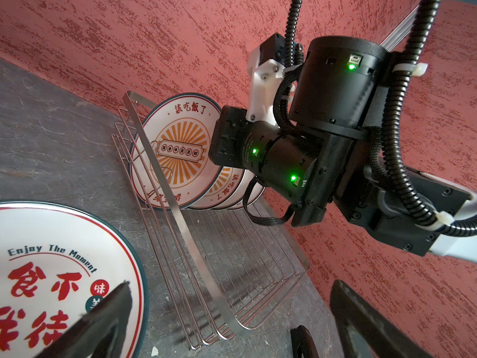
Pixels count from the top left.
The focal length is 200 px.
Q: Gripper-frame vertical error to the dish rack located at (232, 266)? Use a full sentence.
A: In gripper coordinates, the vertical correction needed to align with the dish rack located at (232, 266) is 0.264 m down.
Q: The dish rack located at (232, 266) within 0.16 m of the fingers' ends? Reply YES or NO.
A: NO
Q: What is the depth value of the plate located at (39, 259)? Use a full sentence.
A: The plate located at (39, 259) lies at roughly 0.199 m from the camera.
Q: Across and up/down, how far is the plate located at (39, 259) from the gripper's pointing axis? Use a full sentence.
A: Aligning the claw with the plate located at (39, 259) in the gripper frame takes 0.188 m to the left and 0.069 m down.
